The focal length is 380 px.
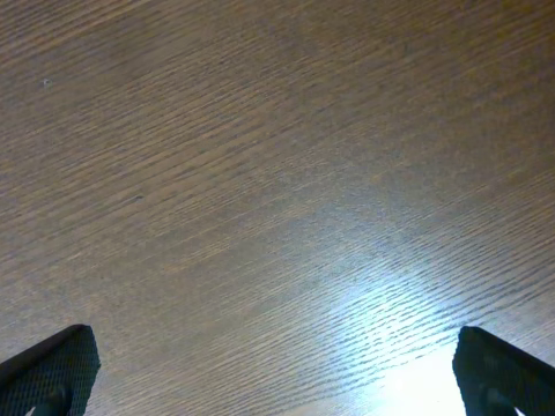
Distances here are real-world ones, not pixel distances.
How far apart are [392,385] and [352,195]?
14.2cm

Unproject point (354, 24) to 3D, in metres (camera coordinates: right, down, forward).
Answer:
(0.044, -0.105, 0.215)

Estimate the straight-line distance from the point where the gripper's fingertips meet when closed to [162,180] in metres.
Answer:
0.14

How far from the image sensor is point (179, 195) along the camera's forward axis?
0.22m

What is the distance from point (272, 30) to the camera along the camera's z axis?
8.20 inches

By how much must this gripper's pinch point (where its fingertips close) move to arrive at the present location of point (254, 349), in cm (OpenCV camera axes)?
(-1.3, 5.8, 14.9)

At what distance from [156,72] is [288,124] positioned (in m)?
0.08

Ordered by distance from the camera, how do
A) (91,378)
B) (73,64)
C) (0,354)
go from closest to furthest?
(91,378) → (73,64) → (0,354)

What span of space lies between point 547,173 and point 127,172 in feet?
0.89

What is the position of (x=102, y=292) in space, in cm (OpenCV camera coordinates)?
(-10.4, 5.1, 22.1)

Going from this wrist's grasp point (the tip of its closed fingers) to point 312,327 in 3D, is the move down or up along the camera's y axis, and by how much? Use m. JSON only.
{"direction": "down", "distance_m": 0.044}

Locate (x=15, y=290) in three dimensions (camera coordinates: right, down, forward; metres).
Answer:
(-0.151, 0.048, 0.212)

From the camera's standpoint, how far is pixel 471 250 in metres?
0.26

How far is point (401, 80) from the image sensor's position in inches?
8.87

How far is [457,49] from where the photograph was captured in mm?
227

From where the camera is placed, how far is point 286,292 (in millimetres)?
240

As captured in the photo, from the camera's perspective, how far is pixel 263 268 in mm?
234

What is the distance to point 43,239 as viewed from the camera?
210mm

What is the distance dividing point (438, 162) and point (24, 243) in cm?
25.2

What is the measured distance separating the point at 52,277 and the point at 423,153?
0.24 m

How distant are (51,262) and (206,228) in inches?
3.56

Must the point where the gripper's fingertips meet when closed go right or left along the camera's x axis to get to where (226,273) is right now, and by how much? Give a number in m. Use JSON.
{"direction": "left", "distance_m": 0.030}

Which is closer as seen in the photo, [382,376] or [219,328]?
[219,328]

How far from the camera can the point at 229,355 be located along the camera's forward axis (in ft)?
0.79

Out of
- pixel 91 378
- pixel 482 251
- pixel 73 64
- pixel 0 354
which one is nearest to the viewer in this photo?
pixel 91 378

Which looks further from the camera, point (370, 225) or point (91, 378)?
point (370, 225)

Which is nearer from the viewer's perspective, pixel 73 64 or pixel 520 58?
pixel 73 64
